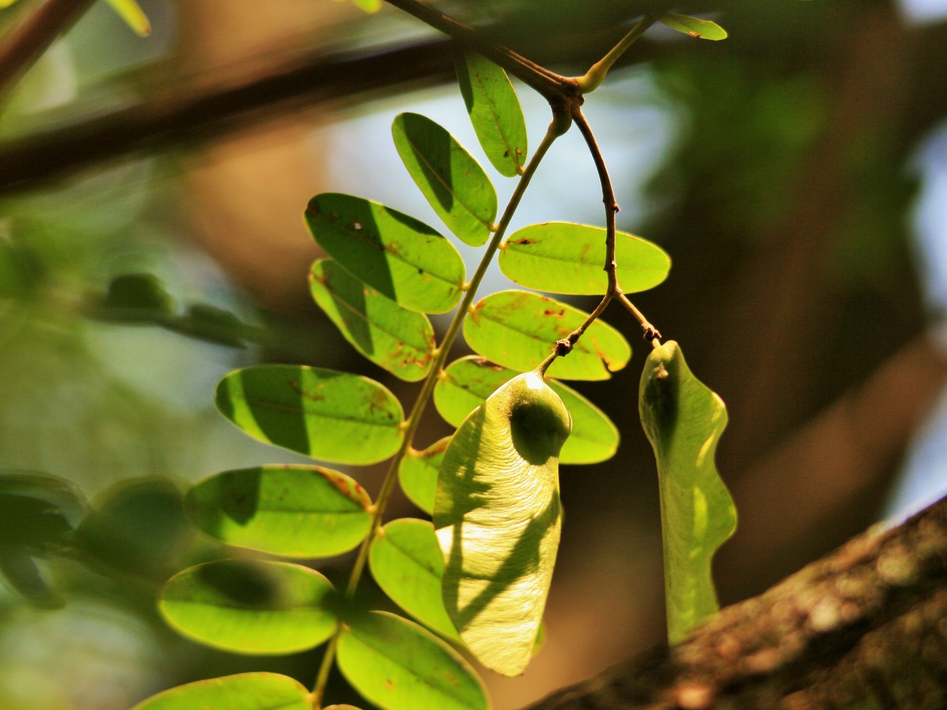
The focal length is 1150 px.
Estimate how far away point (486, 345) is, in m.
0.325
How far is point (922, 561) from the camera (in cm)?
31.3
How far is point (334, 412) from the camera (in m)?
0.322
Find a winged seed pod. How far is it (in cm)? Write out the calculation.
Position in the image: (501, 519)
Edge pixels: (488, 666), (519, 375)
Size in pixels = √((519 − 488)² + (666 − 375)²) = 293 px
Real size ≈ 6.2 cm
Depth = focal length × real size ÷ size in pixels = 1150 × 6.2 ÷ 293 = 24.3 cm
